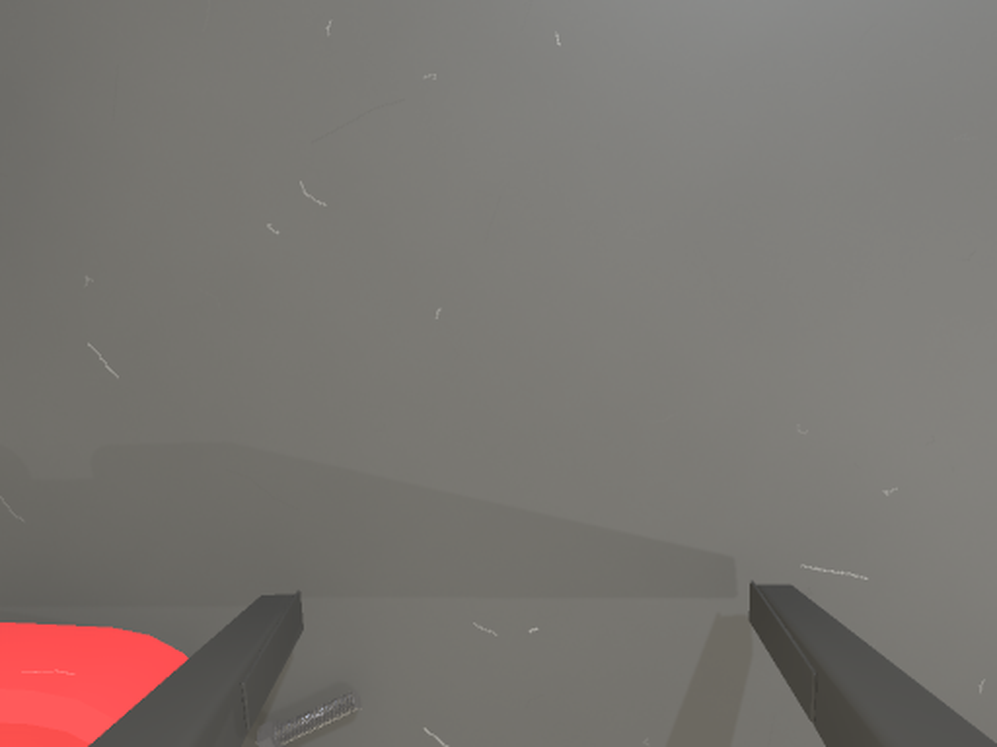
<question>How much further along its pointing direction must the tool tip go to reach the level of the surface at x=376, y=323? Tell me briefly.</question>
<answer>Roughly 1.3 cm.</answer>
<question>To center the gripper on the bolt, go left or right? Answer in a sentence.</question>
<answer>Pretty sure it's left.</answer>
<question>Left or right of the claw is the surface at x=32, y=596? Tell me briefly.</question>
<answer>My answer: left.</answer>
